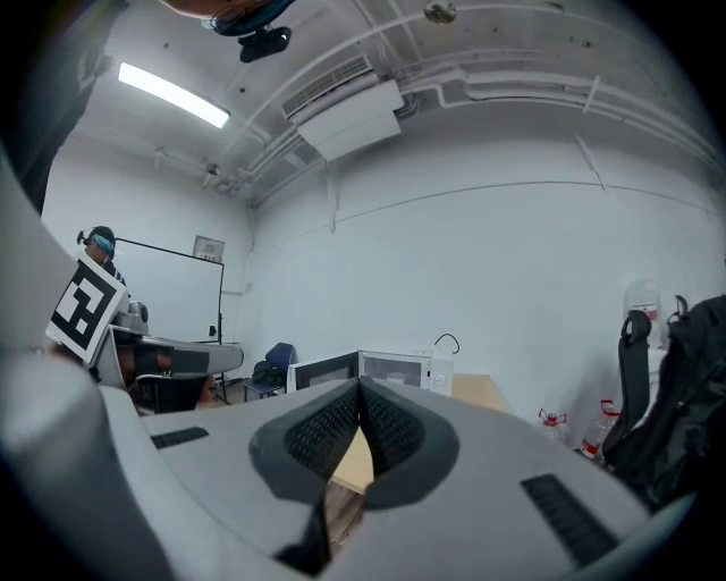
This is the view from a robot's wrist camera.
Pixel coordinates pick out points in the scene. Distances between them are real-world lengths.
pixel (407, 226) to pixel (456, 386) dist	115.5 centimeters
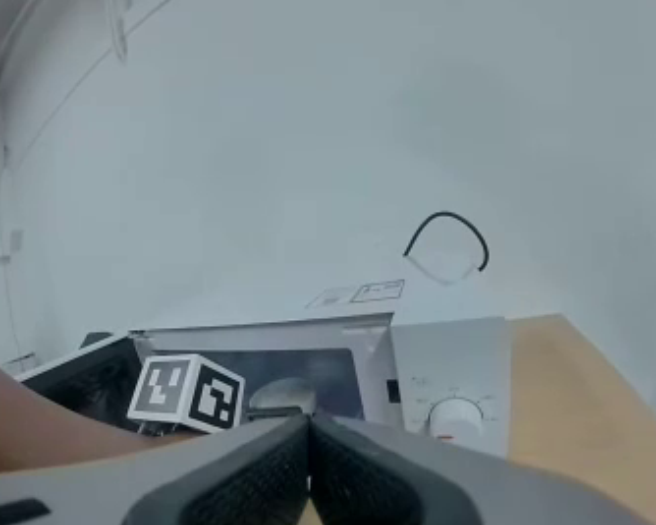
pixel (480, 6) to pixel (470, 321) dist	83.0 centimeters
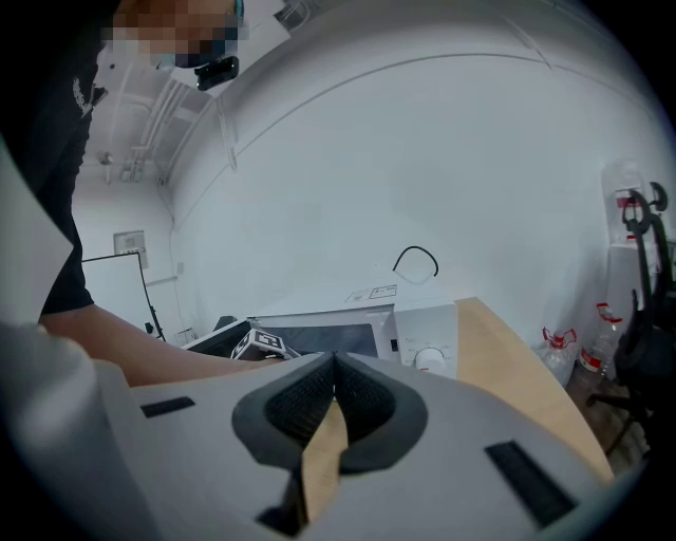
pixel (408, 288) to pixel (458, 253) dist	55.0 centimeters
